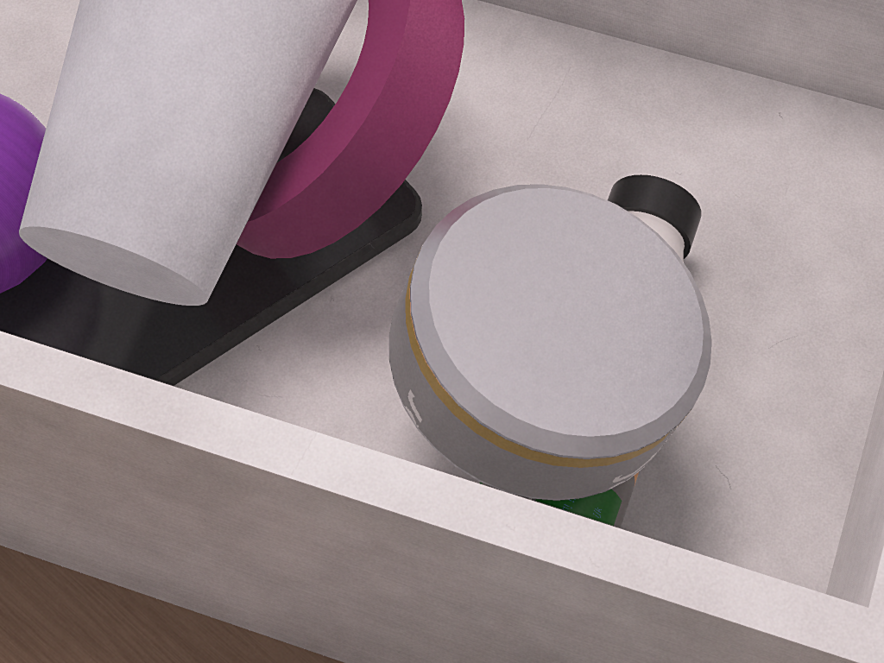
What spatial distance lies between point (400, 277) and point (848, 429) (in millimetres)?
150

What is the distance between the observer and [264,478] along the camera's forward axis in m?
0.419

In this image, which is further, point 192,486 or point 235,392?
point 235,392

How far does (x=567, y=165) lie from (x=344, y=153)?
11.9cm

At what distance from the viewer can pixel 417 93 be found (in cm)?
51.2

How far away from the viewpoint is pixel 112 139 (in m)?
0.477

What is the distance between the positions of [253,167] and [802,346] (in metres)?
0.188

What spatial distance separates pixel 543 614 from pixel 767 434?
146mm

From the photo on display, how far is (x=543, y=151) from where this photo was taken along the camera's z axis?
1.982 ft

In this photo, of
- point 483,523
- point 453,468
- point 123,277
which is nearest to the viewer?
point 483,523

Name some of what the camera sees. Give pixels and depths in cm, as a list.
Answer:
- can (548, 342): 46.9 cm

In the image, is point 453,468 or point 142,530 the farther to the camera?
point 453,468

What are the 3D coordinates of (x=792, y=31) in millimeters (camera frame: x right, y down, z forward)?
(117, -101, 596)

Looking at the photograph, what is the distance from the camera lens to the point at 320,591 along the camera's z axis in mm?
472

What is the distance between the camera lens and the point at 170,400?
1.392 ft

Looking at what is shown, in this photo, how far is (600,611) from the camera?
417 mm

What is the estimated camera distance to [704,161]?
602 millimetres

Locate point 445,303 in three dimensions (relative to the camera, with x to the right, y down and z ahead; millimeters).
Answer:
(1, -7, 467)
